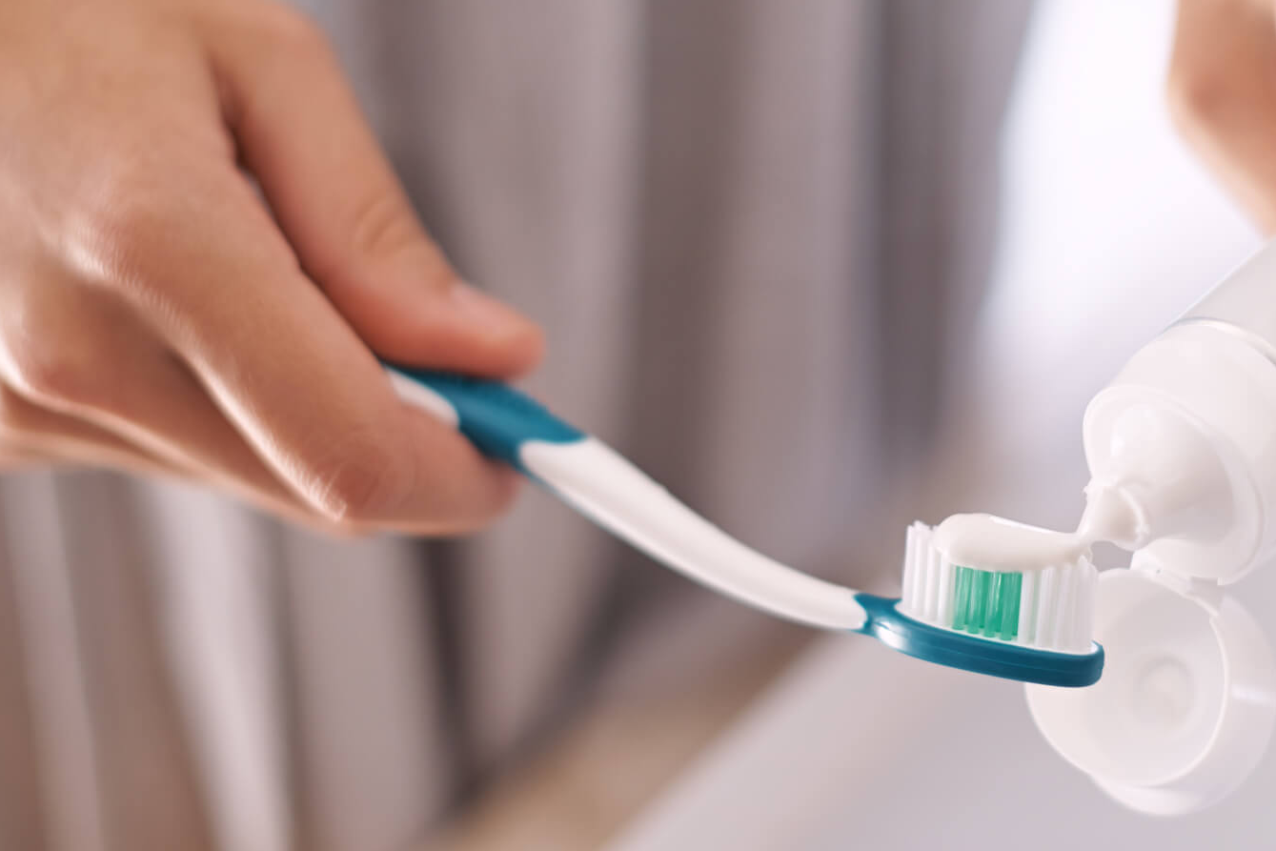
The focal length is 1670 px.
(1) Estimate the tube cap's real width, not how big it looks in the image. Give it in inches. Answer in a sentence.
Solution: The physical width of the tube cap comes out to 1.3 in.
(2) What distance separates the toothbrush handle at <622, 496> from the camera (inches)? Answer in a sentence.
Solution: The camera is separated from the toothbrush handle at <622, 496> by 9.5 in.
